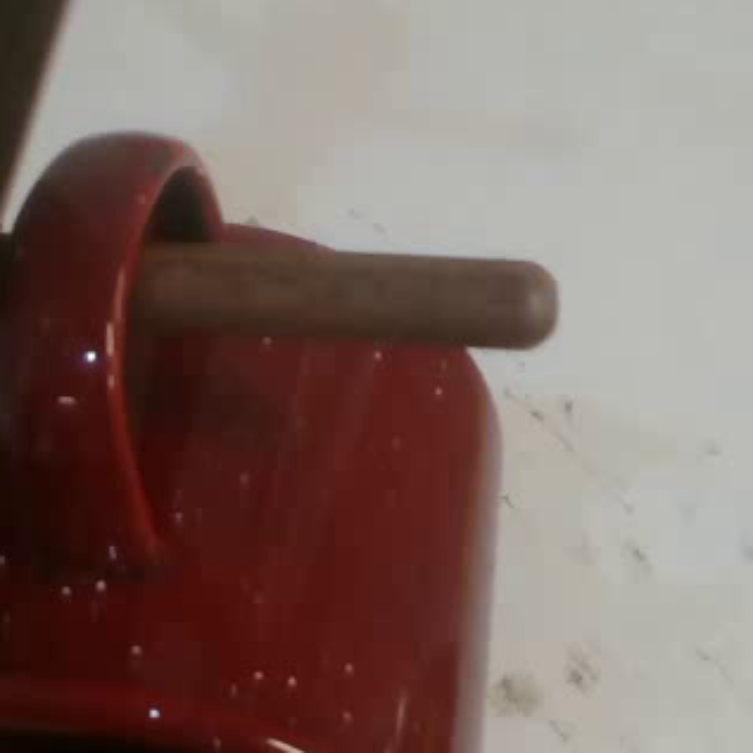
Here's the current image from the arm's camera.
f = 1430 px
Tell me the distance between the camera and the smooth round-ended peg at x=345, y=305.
It's 0.148 meters away.
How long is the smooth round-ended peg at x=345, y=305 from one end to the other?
0.043 meters or so.
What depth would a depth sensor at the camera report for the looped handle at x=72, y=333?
0.147 meters, roughly.
